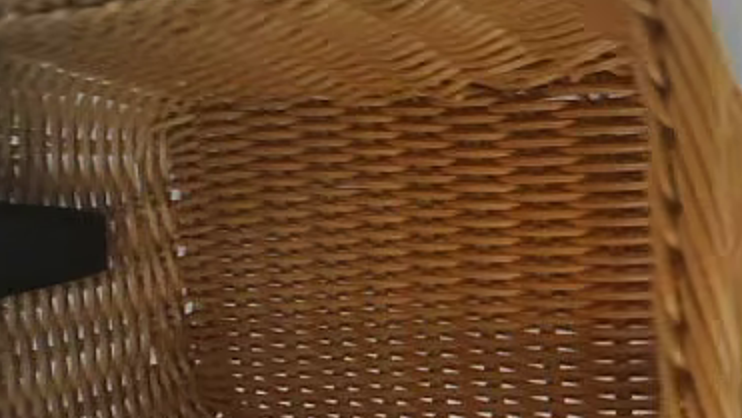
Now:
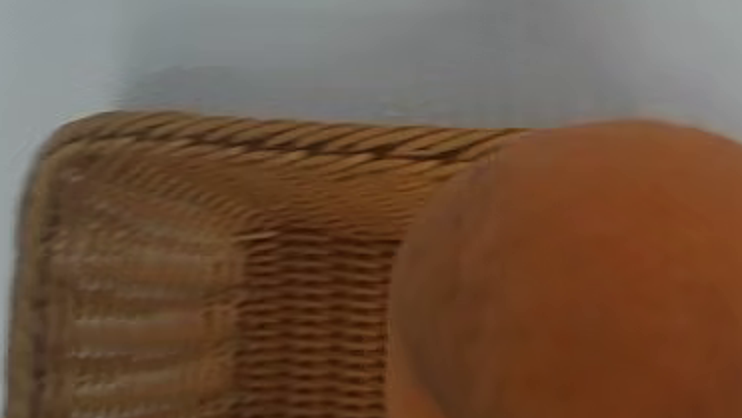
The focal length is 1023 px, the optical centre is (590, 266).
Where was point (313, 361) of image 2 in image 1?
[252, 255]
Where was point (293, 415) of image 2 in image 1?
[244, 315]
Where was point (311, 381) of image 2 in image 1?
[255, 277]
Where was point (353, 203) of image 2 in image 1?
[229, 69]
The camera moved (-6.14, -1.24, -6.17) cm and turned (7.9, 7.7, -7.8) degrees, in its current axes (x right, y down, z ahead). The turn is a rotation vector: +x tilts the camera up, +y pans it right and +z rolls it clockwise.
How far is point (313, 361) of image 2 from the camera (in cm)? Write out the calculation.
Same point in image 1: (252, 255)
Lens distortion: small
Corrected for the turn = (252, 255) rotated by (-7.9, -7.7, 7.8) degrees = (85, 341)
Shift in x = 85 - 313 = -228 px
Pixels from centre = 85 - 590 = -505 px
Depth = (focal length * move right - pixels from centre * move ahead) / shift = (1023 * (-6.14) - (-505) * (-6.17)) / (-228) = (-6281.22 - 3115.85) / (-228) = -9397.07 / (-228) = 41.2 cm
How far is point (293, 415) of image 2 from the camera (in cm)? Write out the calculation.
Same point in image 1: (244, 315)
Lens distortion: small
Corrected for the turn = (244, 315) rotated by (-7.9, -7.7, 7.8) degrees = (63, 404)
Shift in x = 63 - 293 = -230 px
Pixels from centre = 63 - 590 = -527 px
Depth = (focal length * move right - pixels from centre * move ahead) / shift = (1023 * (-6.14) - (-527) * (-6.17)) / (-230) = (-6281.22 - 3251.59) / (-230) = -9532.81 / (-230) = 41.4 cm
